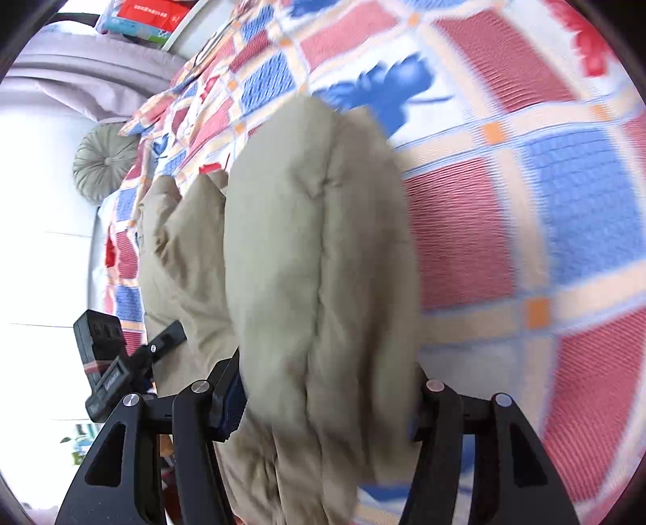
With the spot at pixel <293, 311> set to zero depth, the spot at pixel <286, 89> sits at 192 mm.
Relative to the camera, the spot at pixel <224, 424> sits at a depth of 65 mm.
Looking through the camera, the spot at pixel <283, 433> is about 84 mm away.
Of the spot at pixel <295, 455> and the spot at pixel <446, 310>, the one with the larger depth is the spot at pixel <446, 310>.
Relative to the camera, the spot at pixel <405, 108> sits at a depth of 171 mm.
In the real scene, the spot at pixel <293, 311> and the spot at pixel <286, 89> are separated by 333 mm, point to point.
